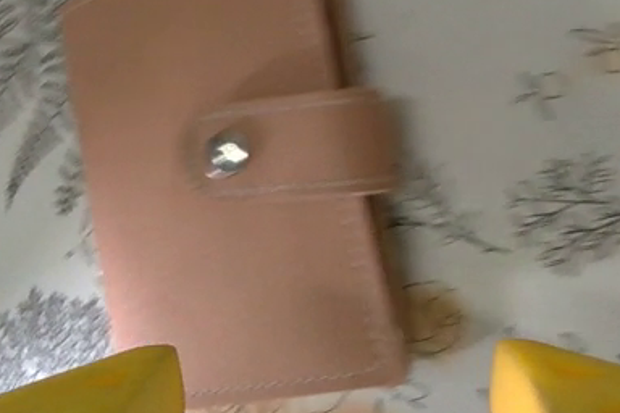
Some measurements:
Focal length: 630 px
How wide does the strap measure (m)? 0.021m
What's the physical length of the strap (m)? It's about 0.044m long.
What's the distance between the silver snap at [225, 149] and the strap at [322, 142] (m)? Roughly 0.022m in a straight line.
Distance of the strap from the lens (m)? It's about 0.128m away.
